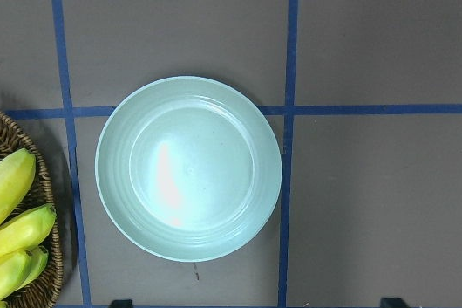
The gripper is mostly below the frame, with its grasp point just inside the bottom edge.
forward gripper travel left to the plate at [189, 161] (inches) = 11.8
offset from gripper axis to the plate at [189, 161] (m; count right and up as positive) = (-0.059, 0.029)
